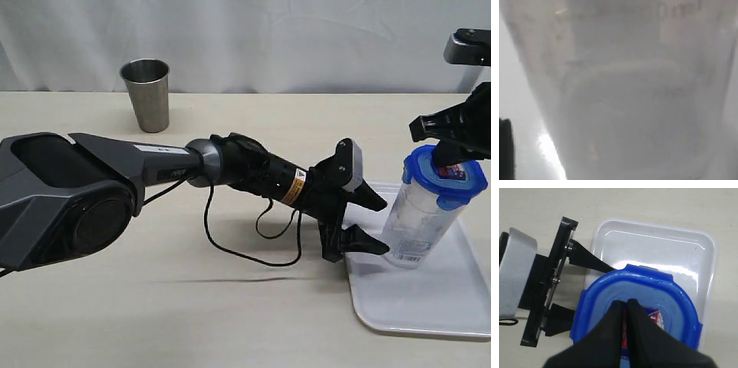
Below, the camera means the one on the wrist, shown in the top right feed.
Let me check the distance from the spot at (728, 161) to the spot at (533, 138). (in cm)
I'd say 7.9 centimeters.
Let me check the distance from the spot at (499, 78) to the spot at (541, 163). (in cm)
I'd say 5.3 centimeters.
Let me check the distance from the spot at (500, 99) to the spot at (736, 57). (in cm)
I'd say 11.0 centimeters.
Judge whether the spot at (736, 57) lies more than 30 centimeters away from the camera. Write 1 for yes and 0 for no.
0
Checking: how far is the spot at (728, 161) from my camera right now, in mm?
I'd say 163 millimeters.
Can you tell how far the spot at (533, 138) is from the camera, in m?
I'd estimate 0.180 meters.
